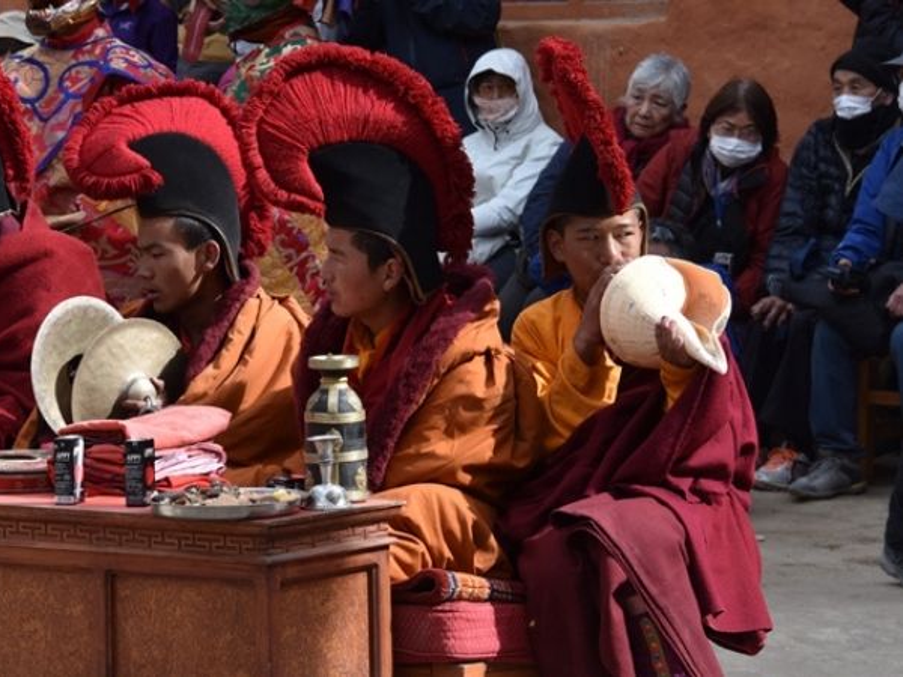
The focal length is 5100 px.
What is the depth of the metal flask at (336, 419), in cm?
1134.4
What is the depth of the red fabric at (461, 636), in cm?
1133.6
